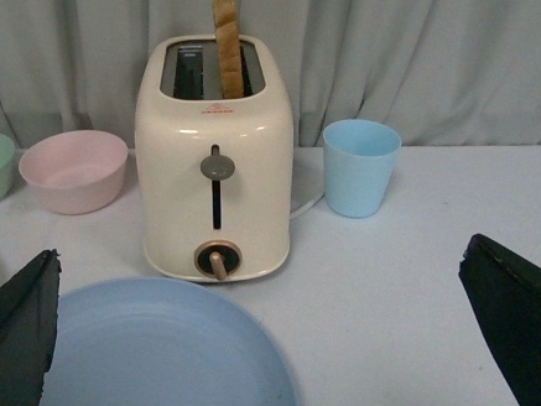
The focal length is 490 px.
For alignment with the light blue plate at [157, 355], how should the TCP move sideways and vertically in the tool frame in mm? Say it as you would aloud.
forty-two millimetres left / two hundred fifty-nine millimetres down
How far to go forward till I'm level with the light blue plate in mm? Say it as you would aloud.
one hundred sixty-six millimetres
